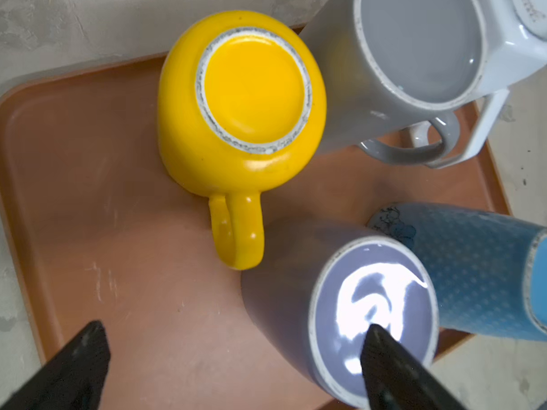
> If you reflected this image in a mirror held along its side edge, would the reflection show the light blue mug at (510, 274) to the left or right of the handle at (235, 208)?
left
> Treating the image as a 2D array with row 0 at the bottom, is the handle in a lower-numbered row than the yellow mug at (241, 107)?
yes
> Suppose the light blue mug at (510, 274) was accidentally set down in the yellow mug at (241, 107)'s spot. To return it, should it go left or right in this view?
right
